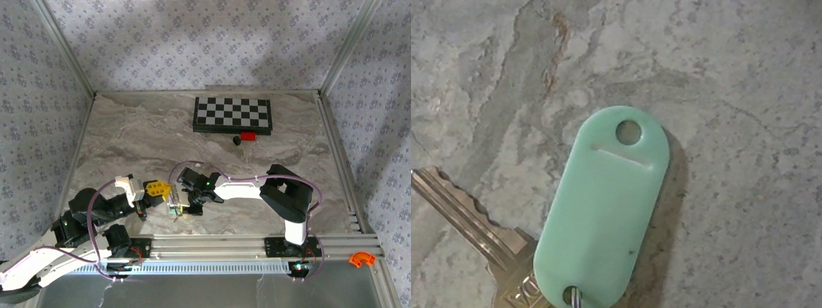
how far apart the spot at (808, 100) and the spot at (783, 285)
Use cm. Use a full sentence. The estimated distance from the spot at (783, 285) to the spot at (808, 100) is 4.4 centimeters.
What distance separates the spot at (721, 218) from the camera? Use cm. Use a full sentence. By my estimate, the spot at (721, 218) is 10.8 centimeters from the camera.
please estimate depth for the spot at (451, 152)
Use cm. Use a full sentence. Looking through the camera, the spot at (451, 152) is about 10.6 centimeters away.
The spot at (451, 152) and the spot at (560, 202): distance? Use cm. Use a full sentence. The segment joining the spot at (451, 152) and the spot at (560, 202) has a length of 2.9 centimeters.
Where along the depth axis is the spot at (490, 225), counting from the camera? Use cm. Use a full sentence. From the viewpoint of this photo, the spot at (490, 225) is 10.4 centimeters away.
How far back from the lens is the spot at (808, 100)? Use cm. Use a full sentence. In camera coordinates, the spot at (808, 100) has a depth of 11.3 centimeters.
